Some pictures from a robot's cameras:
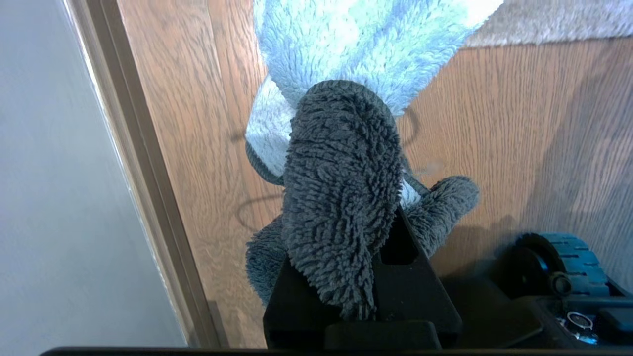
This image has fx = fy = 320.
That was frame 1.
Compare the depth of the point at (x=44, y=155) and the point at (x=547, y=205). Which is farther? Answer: The point at (x=547, y=205)
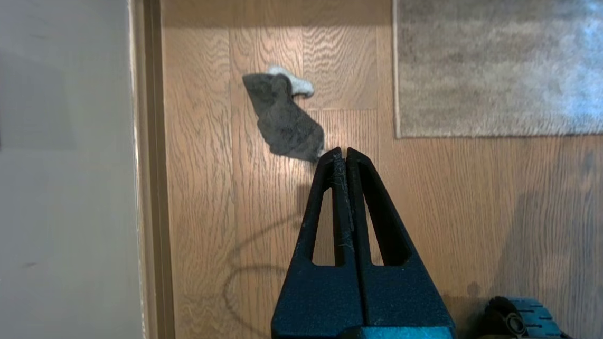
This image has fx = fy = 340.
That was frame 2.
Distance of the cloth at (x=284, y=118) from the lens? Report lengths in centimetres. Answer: 52.9 centimetres
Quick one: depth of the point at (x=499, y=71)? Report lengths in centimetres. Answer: 57.8 centimetres
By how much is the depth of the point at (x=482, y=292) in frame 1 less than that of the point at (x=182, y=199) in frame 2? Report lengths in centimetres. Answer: 12.8 centimetres
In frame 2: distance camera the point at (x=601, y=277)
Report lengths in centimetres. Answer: 59.0 centimetres
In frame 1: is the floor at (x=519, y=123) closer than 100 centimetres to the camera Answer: Yes
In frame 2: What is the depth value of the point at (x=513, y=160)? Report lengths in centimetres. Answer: 59.1 centimetres
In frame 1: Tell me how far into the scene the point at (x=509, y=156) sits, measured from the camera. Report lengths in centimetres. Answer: 48.3 centimetres
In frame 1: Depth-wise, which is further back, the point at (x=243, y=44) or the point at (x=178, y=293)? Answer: The point at (x=178, y=293)
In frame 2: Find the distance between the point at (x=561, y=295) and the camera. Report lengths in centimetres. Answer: 59.4 centimetres
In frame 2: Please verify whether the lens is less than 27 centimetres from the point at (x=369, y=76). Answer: No
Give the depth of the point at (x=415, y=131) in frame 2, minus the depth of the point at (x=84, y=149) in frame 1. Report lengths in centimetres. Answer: 22.4 centimetres
